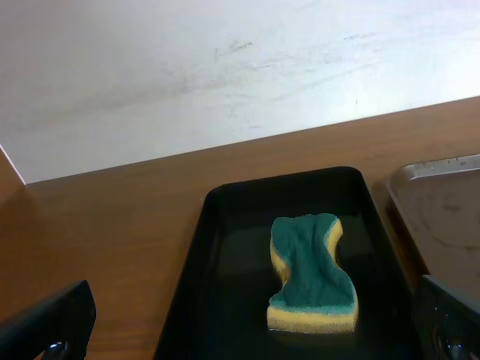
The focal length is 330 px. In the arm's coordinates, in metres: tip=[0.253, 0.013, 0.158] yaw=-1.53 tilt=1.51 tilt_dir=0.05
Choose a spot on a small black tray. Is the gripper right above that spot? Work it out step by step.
Small black tray: pixel (216, 329)
Where the gripper would land: below the picture
Error right in the picture ≈ -0.071 m
Error up in the picture ≈ 0.118 m
Picture right, in the arm's axes = (cos(yaw), sin(yaw)) = (cos(-1.53), sin(-1.53)) = (0.041, -0.999)
Picture up, in the arm's axes = (-sin(yaw), cos(yaw)) = (0.999, 0.041)
Move = error right × picture right + error up × picture up = -0.071 × (0.041, -0.999) + 0.118 × (0.999, 0.041) = (0.115, 0.076) m
Goal = tip + move = (0.253, 0.013) + (0.115, 0.076) = (0.368, 0.089) m
Distance to move = √(0.115² + 0.076²) = 0.138 m
Lined up (within 0.02 m)? 0.138 ≥ 0.02, so no
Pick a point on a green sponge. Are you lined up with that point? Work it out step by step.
Green sponge: pixel (313, 304)
Where the gripper would land: below the picture
Error right in the picture ≈ 0.016 m
Error up in the picture ≈ 0.106 m
Picture right, in the arm's axes = (cos(yaw), sin(yaw)) = (cos(-1.53), sin(-1.53)) = (0.041, -0.999)
Picture up, in the arm's axes = (-sin(yaw), cos(yaw)) = (0.999, 0.041)
Move = error right × picture right + error up × picture up = 0.016 × (0.041, -0.999) + 0.106 × (0.999, 0.041) = (0.107, -0.012) m
Goal = tip + move = (0.253, 0.013) + (0.107, -0.012) = (0.360, 0.001) m
Distance to move = √(0.107² + (-0.012)²) = 0.108 m
Lined up (within 0.02 m)? 0.108 ≥ 0.02, so no
